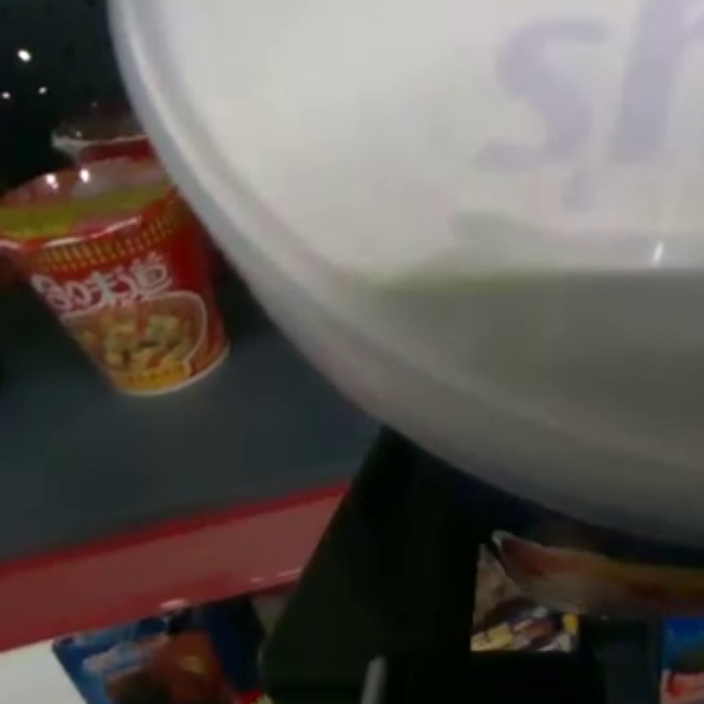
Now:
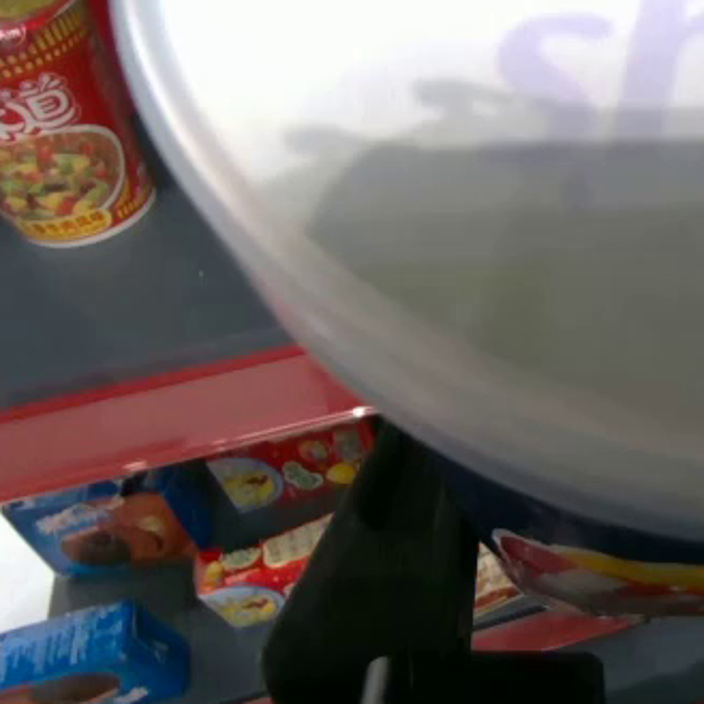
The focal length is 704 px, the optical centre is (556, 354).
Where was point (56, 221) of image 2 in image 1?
[145, 372]
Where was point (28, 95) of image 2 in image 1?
[137, 269]
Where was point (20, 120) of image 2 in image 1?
[127, 289]
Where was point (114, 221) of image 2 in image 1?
[193, 371]
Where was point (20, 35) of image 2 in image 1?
[137, 222]
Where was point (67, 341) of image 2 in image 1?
[145, 480]
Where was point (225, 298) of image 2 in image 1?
[287, 440]
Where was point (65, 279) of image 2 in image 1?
[147, 423]
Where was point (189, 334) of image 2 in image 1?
[253, 473]
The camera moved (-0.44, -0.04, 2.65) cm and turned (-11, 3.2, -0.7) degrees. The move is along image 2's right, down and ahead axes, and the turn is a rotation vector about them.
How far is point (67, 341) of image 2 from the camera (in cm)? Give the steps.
In image 1: (145, 480)
Lens distortion: small
With the camera's turn undone = (145, 480) rotated by (11, -3.2, 0.7) degrees = (97, 340)
Disparity in x = 97 - 67 = 30 px
Pixels from centre = 97 - 556 = -459 px
Depth = (focal length * move right - pixels from centre * move ahead) / disparity = (704 * (-0.44) - (-459) * 2.65) / 30 = (-309.76 - (-1216.35)) / 30 = 906.59 / 30 = 30.2 cm
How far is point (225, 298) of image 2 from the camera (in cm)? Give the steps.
In image 1: (287, 440)
Lens distortion: small
With the camera's turn undone = (287, 440) rotated by (11, -3.2, 0.7) degrees = (242, 301)
Disparity in x = 242 - 225 = 17 px
Pixels from centre = 242 - 556 = -314 px
Depth = (focal length * move right - pixels from centre * move ahead) / disparity = (704 * (-0.44) - (-314) * 2.65) / 17 = (-309.76 - (-832.1)) / 17 = 522.34 / 17 = 30.7 cm
